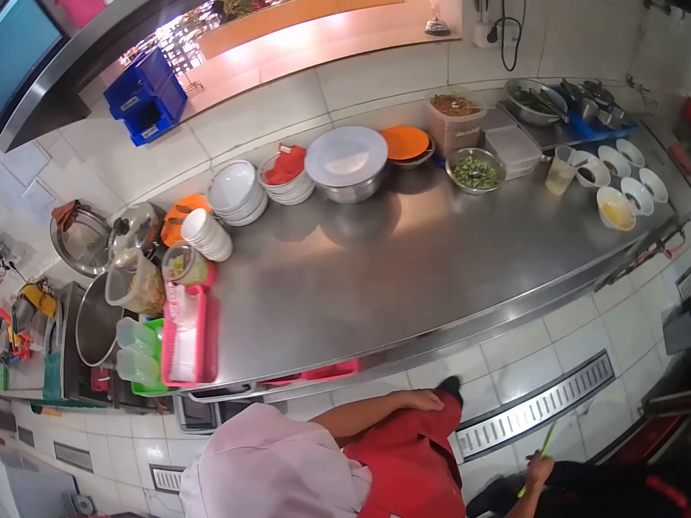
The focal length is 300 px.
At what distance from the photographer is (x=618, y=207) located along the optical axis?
1.918 feet

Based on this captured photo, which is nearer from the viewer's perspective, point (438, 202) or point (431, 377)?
point (438, 202)

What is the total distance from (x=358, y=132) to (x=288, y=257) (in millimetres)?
392

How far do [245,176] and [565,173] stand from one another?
36.97 inches

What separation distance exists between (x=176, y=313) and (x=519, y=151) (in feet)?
3.522

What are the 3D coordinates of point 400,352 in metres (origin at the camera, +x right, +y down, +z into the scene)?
(0.181, 0.313, 0.933)

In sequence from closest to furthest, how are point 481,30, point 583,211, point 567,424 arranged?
1. point 481,30
2. point 583,211
3. point 567,424

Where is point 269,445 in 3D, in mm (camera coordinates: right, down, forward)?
(-58, 138, 182)

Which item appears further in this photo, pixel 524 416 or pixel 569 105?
pixel 524 416

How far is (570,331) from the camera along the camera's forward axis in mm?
1247

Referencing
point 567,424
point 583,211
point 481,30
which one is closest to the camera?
point 481,30

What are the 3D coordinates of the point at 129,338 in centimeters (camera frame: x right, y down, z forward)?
(-63.5, 23.2, 66.6)

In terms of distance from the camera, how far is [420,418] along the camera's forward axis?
0.515 meters

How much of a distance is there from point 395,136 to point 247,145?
0.447 meters

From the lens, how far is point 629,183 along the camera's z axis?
0.621 m

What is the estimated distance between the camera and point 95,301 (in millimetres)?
968

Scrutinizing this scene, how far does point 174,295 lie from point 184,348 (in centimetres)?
16.7

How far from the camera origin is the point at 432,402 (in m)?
0.595

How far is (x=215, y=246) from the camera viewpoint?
0.747 metres

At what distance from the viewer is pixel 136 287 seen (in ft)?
2.069

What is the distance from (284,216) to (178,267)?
0.360 m

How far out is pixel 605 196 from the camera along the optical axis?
0.610 m
